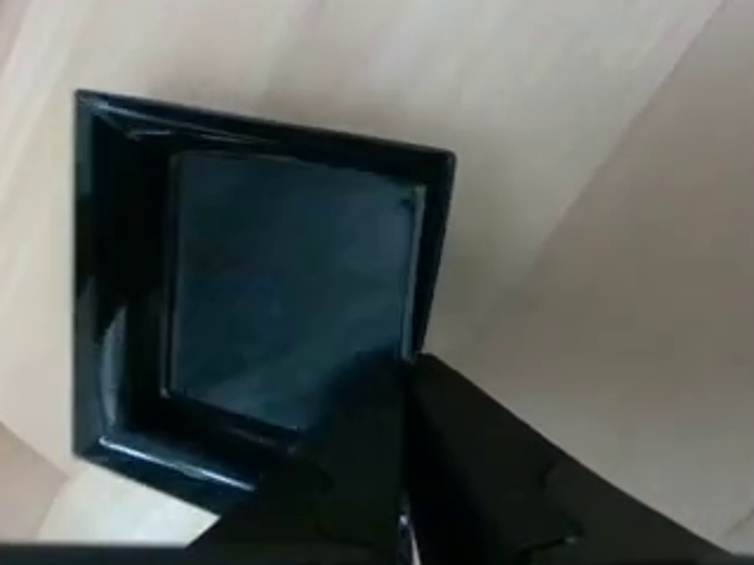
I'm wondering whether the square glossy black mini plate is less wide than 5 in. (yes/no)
Yes.
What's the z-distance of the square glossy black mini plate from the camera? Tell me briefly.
It's about 4.6 in away.
